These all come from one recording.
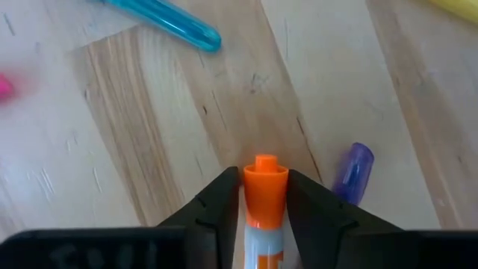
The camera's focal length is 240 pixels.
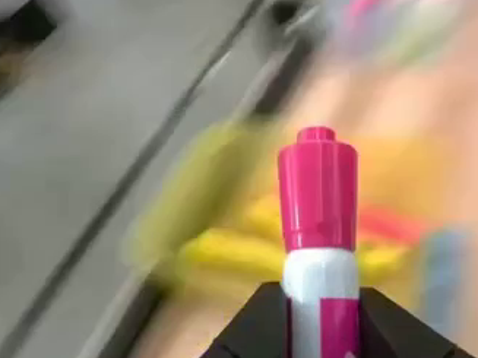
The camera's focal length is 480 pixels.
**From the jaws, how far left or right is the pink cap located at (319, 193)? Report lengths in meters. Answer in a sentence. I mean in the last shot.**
Measured left/right from the fingertips, the pink cap located at (319, 193) sits 0.003 m to the left.

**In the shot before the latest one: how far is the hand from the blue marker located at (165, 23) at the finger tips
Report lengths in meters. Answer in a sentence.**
Measured from the fingertips, the blue marker located at (165, 23) is 0.078 m away.

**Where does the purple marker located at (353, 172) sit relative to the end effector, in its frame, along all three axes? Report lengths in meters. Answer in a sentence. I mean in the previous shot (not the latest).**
The displacement from the fingertips to the purple marker located at (353, 172) in the end-effector frame is 0.039 m to the right, 0.004 m up and 0.002 m back.

